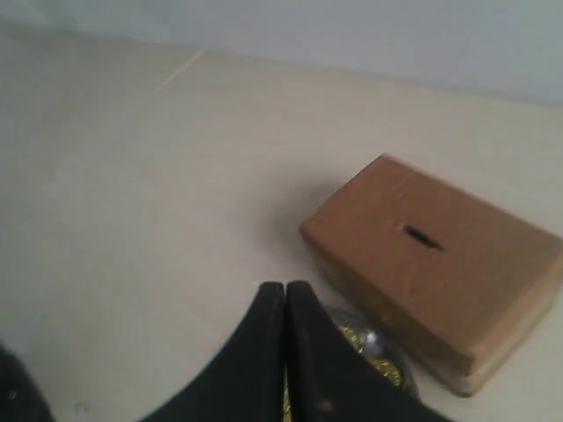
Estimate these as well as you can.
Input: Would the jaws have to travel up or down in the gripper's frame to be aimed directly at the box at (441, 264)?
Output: down
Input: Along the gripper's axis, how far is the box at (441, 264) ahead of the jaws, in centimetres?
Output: 22.3 centimetres
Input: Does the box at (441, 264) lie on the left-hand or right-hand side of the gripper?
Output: right
